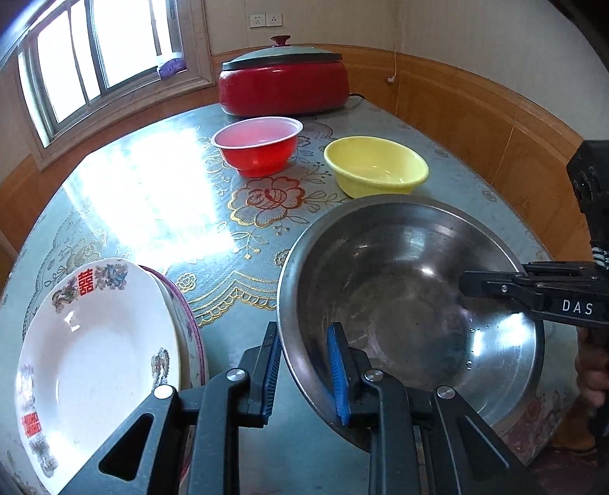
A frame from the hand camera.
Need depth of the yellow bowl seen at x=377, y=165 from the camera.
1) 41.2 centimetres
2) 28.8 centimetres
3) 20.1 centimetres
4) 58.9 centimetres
2) 28.8 centimetres
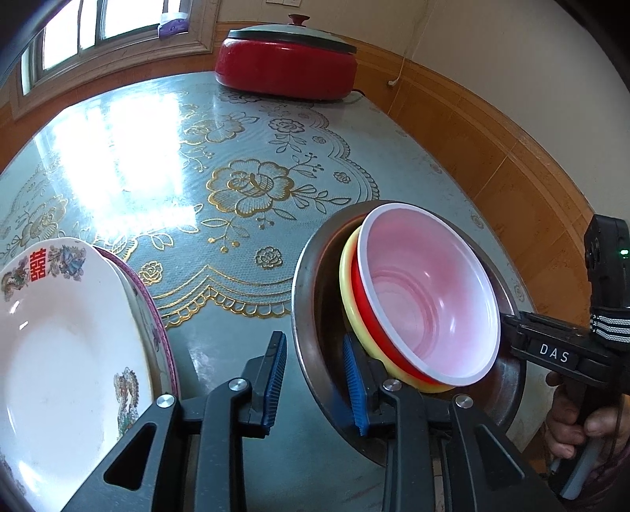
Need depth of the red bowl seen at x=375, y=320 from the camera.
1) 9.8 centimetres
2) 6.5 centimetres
1) 9.8 centimetres
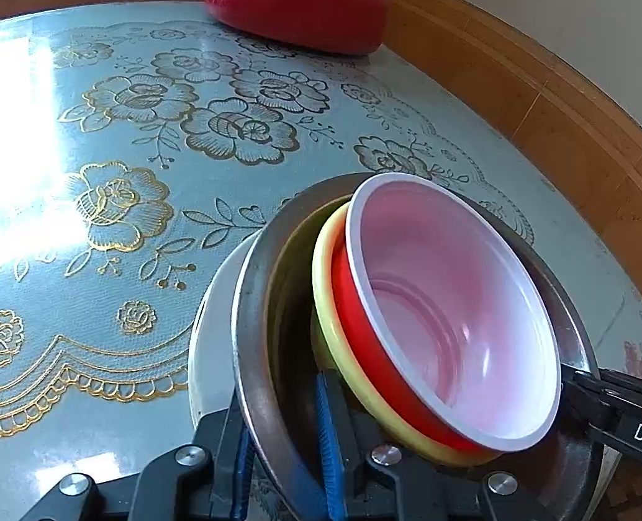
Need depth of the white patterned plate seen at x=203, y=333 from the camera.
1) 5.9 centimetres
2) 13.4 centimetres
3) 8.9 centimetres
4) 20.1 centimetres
2) 13.4 centimetres
